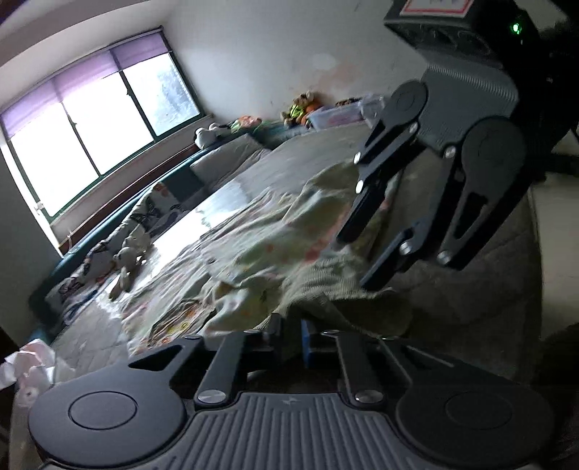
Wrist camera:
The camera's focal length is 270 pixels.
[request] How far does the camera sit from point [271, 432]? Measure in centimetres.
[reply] 4.4 cm
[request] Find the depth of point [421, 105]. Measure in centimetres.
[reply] 14.8 cm
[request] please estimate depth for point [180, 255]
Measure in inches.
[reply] 17.4 in
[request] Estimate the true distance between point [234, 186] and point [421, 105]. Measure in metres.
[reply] 0.568 m
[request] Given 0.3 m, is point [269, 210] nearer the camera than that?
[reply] no
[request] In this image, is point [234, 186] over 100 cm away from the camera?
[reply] no
